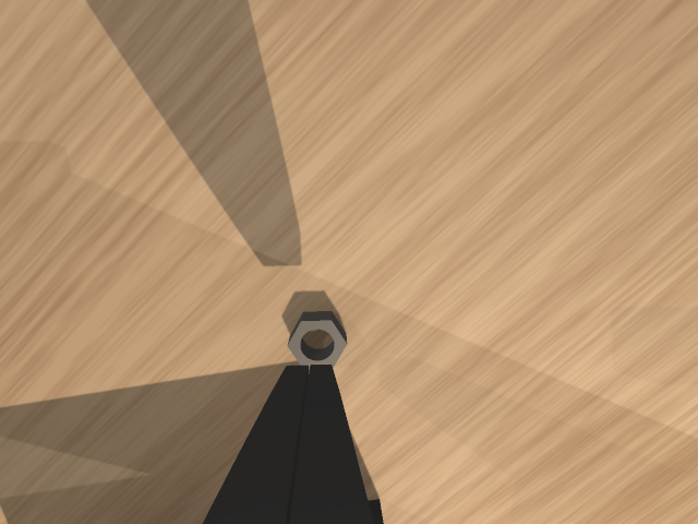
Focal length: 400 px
In this image, the point at (x=695, y=21) sits on the gripper's right.
In this image, the point at (x=36, y=189) sits on the gripper's left.
In this image, the point at (x=457, y=233) sits on the gripper's right.
